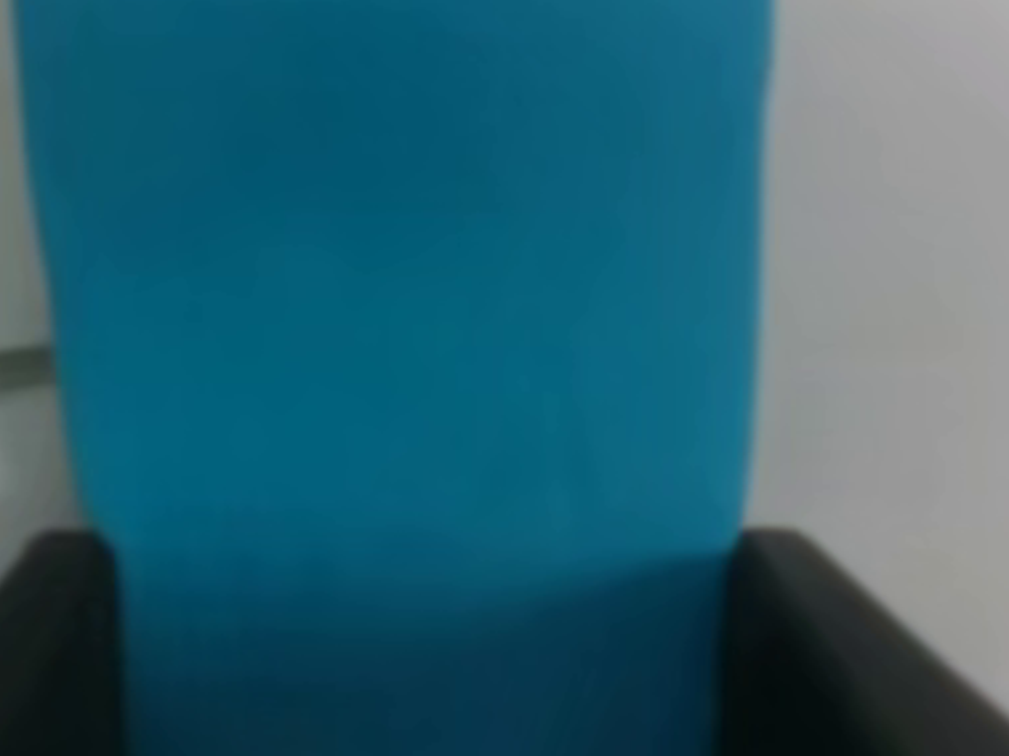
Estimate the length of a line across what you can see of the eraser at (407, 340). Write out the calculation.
True size ~ 5.0 cm
Edge pixels: (57, 340), (754, 340)
Size in the image = 754 - 57 = 697 px
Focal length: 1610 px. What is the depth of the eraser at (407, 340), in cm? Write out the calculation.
Depth = focal length * true size / size in the image = 1610 * 5.0 / 697 = 11.5 cm
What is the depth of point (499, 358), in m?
0.115
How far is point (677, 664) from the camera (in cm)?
11.6
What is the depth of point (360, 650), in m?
0.119
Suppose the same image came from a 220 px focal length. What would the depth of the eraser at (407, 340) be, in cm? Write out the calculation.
Depth = focal length * true size / size in the image = 220 * 5.0 / 697 = 1.6 cm
